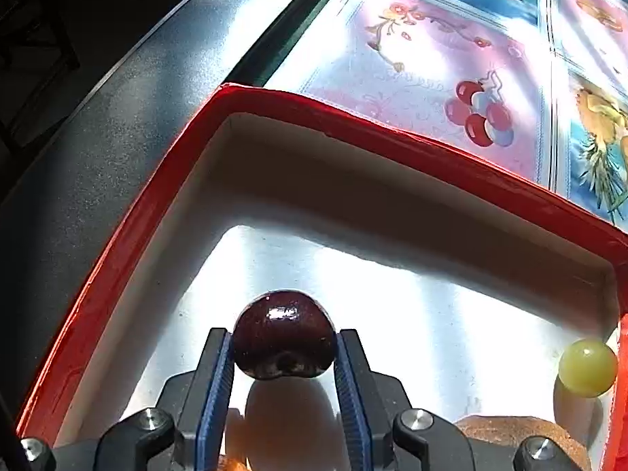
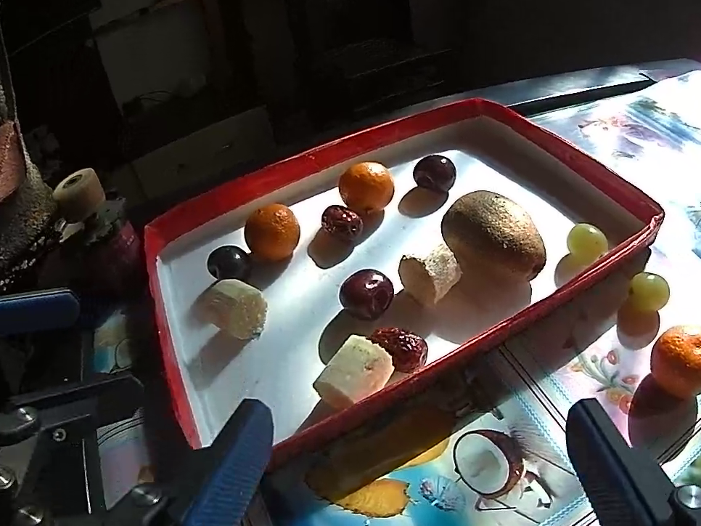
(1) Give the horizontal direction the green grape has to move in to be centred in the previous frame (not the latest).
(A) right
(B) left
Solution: B
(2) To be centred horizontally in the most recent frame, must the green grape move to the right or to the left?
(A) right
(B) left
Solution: B
